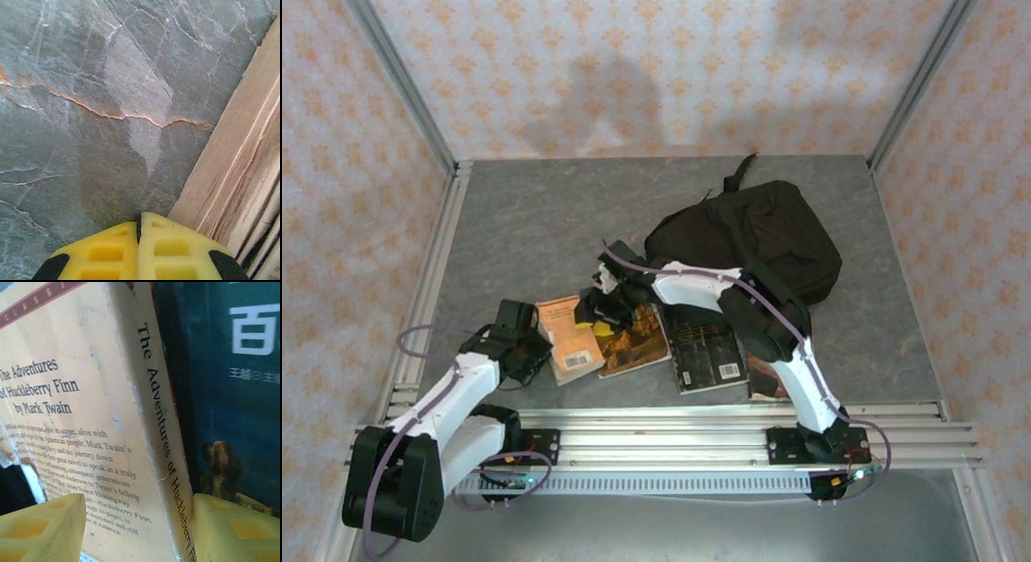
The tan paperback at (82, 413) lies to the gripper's left.
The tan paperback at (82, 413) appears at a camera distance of eighty-three millimetres.
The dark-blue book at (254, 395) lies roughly sixty millimetres from the fingertips.
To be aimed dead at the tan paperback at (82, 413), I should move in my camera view up.
